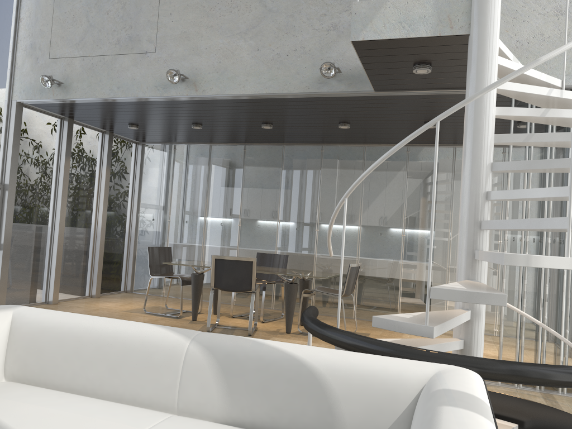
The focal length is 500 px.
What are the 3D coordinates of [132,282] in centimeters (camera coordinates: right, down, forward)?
(-275, 121, 886)

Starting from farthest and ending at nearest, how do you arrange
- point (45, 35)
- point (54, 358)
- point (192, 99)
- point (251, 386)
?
point (45, 35)
point (192, 99)
point (54, 358)
point (251, 386)

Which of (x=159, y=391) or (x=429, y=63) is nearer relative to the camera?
(x=159, y=391)

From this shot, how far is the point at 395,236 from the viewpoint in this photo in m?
7.44

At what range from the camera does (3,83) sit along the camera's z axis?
625 centimetres

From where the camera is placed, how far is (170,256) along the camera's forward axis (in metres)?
7.39

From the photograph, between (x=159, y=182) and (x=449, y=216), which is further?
(x=159, y=182)

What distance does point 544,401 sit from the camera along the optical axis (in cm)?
406

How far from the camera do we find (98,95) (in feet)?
19.5

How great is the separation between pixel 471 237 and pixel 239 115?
3.81 m

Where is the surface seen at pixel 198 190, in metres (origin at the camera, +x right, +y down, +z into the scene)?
(-1.52, -0.41, 8.55)

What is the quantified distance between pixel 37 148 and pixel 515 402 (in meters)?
6.47

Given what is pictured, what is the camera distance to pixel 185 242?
28.0 feet

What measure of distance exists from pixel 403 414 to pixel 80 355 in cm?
156

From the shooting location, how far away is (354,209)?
7697 mm

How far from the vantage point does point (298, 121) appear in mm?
6425

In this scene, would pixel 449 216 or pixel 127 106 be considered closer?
pixel 127 106

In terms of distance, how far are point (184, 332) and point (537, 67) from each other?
392 cm

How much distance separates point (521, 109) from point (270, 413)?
2.65 metres

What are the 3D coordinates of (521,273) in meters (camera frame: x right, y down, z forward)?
(2.11, 0.53, 4.43)

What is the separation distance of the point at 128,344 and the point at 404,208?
223 inches

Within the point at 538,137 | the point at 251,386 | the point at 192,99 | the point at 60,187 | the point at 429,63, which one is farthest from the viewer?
the point at 60,187

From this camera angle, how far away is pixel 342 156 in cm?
778
